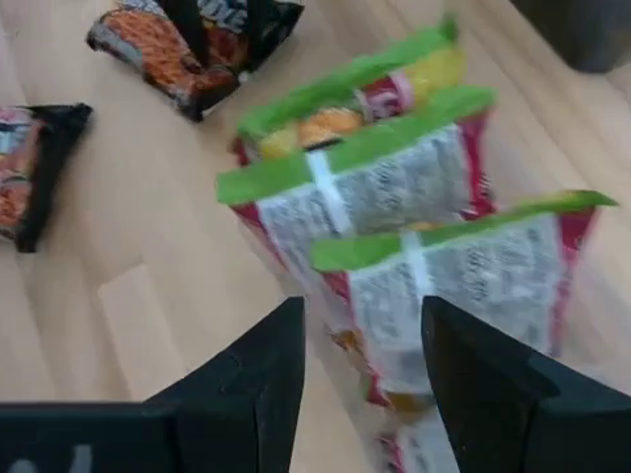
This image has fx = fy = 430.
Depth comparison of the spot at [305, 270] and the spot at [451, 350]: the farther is the spot at [305, 270].
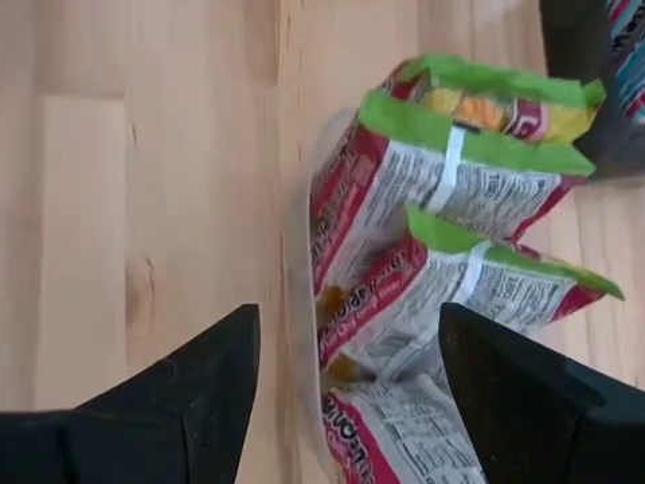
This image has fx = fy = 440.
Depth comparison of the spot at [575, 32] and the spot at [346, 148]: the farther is the spot at [575, 32].
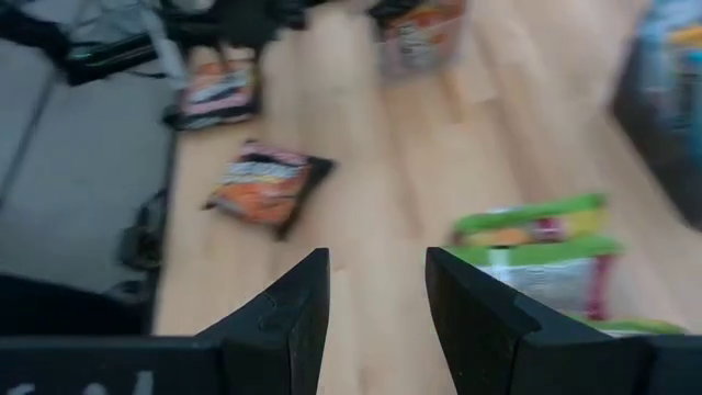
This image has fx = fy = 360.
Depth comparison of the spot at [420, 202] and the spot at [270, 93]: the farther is the spot at [270, 93].
